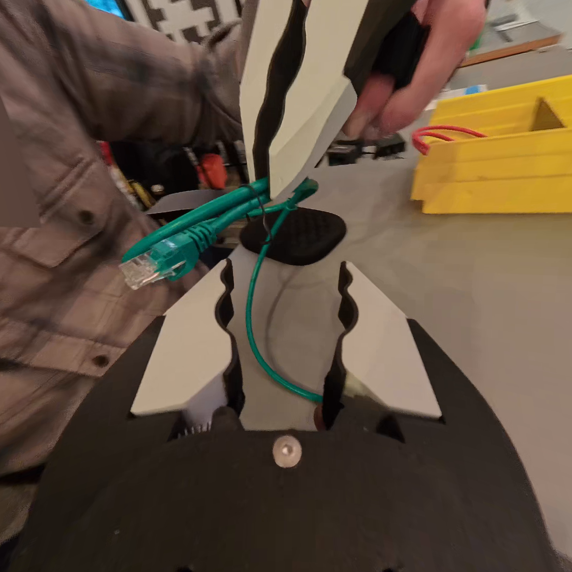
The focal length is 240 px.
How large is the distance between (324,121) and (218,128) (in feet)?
1.056

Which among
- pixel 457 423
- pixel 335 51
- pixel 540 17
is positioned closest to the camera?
pixel 457 423

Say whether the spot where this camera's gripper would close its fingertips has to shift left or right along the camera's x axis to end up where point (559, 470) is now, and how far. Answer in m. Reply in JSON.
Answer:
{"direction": "right", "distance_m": 0.172}

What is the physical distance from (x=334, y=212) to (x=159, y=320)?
0.399 m

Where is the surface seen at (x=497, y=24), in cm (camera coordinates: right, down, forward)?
(141.0, -174.4, 160.1)

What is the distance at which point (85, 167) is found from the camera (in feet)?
0.824

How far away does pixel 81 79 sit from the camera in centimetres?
25.2

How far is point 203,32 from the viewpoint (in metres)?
0.535

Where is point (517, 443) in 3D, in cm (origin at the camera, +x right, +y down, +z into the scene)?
(15.9, 10.8, 16.5)

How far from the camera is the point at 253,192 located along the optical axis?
0.118m

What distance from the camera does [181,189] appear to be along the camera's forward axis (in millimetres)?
1539

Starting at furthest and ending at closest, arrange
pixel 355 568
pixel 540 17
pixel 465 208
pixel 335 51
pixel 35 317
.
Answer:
pixel 540 17, pixel 465 208, pixel 35 317, pixel 335 51, pixel 355 568

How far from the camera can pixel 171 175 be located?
144.7 cm

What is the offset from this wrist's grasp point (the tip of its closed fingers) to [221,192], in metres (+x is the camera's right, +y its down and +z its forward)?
(-0.148, -0.199, 0.397)

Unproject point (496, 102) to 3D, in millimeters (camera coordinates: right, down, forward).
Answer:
(334, -292, 381)

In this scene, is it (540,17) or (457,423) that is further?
(540,17)

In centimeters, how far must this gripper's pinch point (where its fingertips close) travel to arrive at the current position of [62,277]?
23.1

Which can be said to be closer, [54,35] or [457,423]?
[457,423]

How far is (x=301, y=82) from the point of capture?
10.0cm

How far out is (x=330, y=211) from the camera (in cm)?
44.1

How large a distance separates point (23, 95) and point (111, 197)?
98 millimetres

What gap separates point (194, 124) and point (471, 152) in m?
0.356

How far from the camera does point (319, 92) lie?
0.315ft

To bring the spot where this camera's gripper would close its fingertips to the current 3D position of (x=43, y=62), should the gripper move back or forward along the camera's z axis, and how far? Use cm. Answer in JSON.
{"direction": "forward", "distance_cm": 7.2}

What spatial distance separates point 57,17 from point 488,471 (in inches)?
16.80

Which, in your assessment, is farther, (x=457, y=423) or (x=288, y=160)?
(x=288, y=160)

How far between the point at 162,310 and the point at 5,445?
0.536 feet
